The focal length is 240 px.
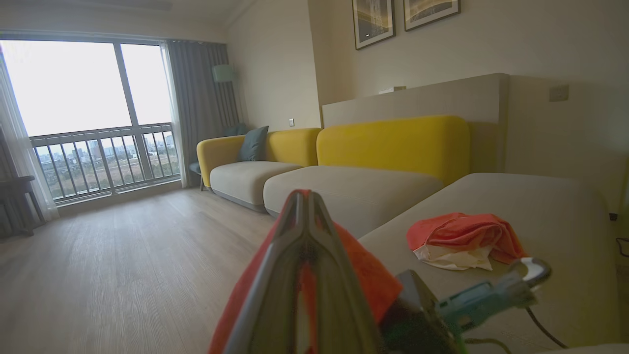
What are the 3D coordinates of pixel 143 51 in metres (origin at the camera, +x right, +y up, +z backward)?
(-2.401, 1.689, -3.354)

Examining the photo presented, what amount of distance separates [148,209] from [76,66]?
2.129 m

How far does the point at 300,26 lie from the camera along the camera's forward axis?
250.8 centimetres

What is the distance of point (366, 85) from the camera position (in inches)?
96.12

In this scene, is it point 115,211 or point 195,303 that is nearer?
point 195,303

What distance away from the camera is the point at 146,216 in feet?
7.794

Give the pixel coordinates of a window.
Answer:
[89, 99]

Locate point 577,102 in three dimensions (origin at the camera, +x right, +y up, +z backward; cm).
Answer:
(151.8, 38.7, -129.0)

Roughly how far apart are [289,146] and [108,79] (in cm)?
276.1

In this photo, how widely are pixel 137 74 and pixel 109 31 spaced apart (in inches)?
26.37

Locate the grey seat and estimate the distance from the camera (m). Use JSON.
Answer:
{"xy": [541, 216], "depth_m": 0.699}

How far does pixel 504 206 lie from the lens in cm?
79.3

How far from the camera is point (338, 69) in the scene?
2.666 meters

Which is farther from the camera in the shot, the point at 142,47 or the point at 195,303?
the point at 142,47

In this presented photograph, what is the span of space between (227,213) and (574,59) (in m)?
2.662

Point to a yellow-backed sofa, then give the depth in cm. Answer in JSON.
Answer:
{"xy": [392, 143], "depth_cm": 159.2}

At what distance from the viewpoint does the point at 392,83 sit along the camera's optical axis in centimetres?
223.1

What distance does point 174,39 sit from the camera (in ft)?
10.410

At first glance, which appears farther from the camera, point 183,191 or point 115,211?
point 183,191

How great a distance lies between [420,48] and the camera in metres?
1.980
